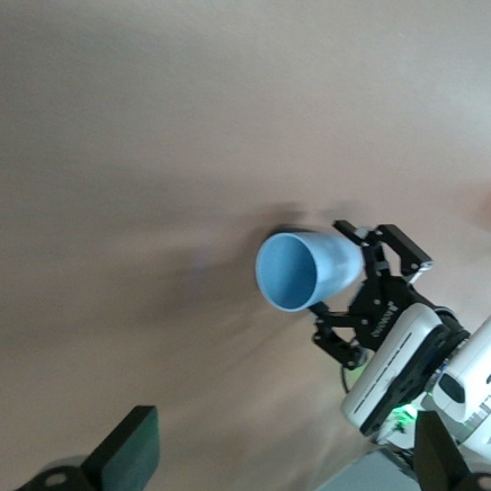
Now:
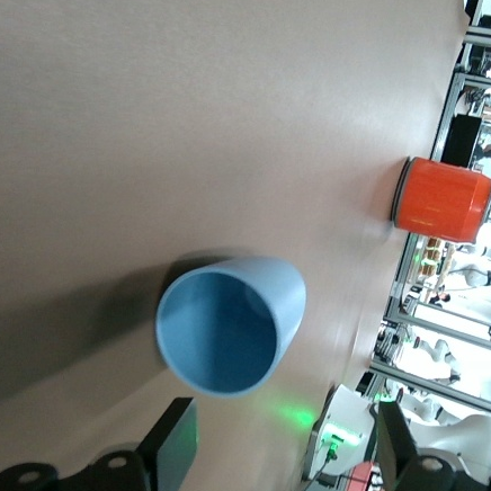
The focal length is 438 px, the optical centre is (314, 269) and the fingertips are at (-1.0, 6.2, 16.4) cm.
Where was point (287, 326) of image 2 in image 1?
[330, 279]
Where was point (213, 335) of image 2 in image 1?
[291, 276]
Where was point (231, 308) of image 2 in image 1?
[307, 264]
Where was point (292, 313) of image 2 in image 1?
[340, 274]
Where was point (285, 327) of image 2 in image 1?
[328, 279]
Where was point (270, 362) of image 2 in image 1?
[310, 295]
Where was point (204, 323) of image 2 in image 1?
[287, 272]
